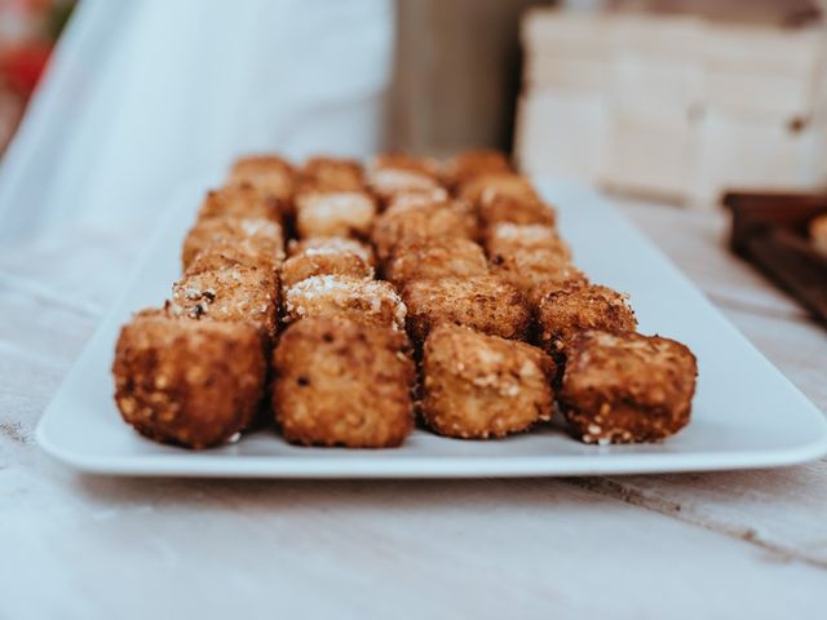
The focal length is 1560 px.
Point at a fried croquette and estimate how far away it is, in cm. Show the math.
Pixel: (188, 379)
Edge pixels: (113, 367), (264, 388)
Apparent size = sqrt((264 - 113)**2 + (388 - 367)**2) = 152 px
Real size ~ 3.6 cm
Distance = focal length * real size / apparent size = 1560 * 3.6 / 152 = 36.9 cm
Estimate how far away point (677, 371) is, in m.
0.381
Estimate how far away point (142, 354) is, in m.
0.370
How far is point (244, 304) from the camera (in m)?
0.419
